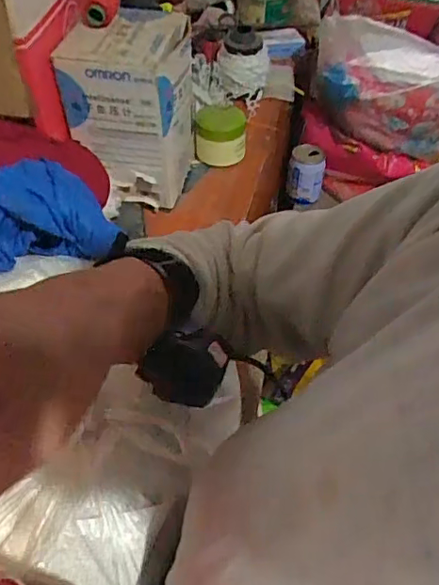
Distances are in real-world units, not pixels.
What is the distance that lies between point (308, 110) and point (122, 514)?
755 mm

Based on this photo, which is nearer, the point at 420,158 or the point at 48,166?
the point at 48,166

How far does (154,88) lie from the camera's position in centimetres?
56.6

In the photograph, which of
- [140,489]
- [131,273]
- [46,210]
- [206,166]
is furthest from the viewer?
[206,166]

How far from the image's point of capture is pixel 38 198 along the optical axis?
1.528ft

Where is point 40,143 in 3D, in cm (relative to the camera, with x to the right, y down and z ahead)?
(-17.6, -14.7, 54.7)

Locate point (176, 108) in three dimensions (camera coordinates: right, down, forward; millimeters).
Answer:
(-48, -208, 620)

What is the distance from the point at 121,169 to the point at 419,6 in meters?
0.940

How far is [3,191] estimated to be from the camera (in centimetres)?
46.0

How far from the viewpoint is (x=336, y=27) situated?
2.953 ft

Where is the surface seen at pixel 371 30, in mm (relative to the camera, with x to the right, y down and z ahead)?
(269, -461, 948)

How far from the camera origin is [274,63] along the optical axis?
908mm

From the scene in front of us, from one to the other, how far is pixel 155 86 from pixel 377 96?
1.537ft

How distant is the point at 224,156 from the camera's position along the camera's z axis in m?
0.722

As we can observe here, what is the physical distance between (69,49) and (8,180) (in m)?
0.190

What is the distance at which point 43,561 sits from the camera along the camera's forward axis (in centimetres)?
35.8

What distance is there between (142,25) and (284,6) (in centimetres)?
43.9

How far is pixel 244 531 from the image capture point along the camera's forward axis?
0.830 ft

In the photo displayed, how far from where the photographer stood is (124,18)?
622mm

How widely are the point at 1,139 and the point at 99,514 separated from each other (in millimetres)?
376

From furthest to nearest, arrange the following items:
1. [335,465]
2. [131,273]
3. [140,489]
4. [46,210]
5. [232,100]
1. [232,100]
2. [46,210]
3. [140,489]
4. [131,273]
5. [335,465]

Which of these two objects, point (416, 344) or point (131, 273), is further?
point (131, 273)

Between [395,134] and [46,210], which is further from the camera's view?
[395,134]
